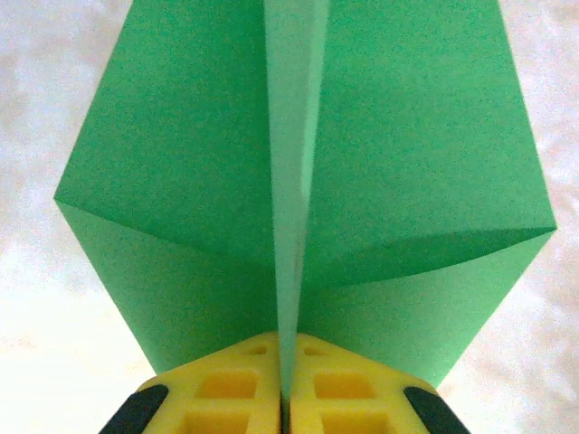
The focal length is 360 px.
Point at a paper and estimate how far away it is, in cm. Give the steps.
Location: (335, 153)
Edges: (55, 198), (547, 198)
Size in the image = 547 - 55 = 492 px
Physical size ≈ 11.6 cm
Depth = focal length · physical size / size in the image = 360 · 11.6 / 492 = 8.5 cm
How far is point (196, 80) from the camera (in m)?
0.087
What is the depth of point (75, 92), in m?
0.127
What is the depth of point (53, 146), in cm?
12.7
